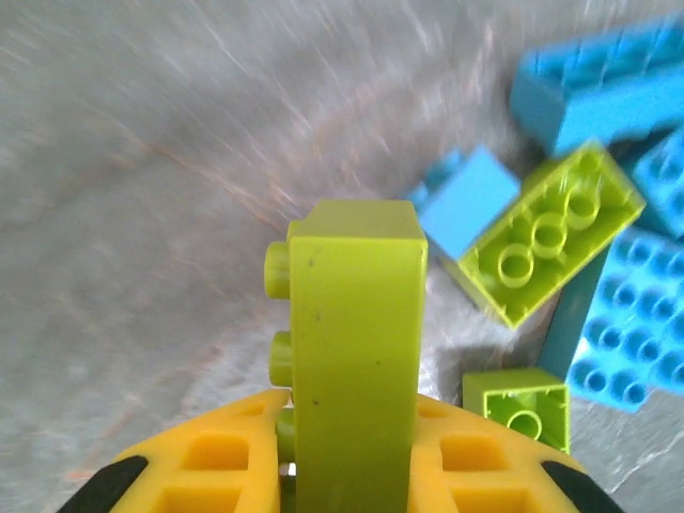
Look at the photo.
At what distance from the camera does the upright lime lego at pixel column 355, row 342 appear? Round it. -> 6 cm
please estimate depth for the spot at column 28, row 430
Round it. -> 15 cm
The spot at column 135, row 175 — depth? Round it. -> 15 cm
Tell me the distance between the camera and the spot at column 507, row 51. Round it. -> 16 cm
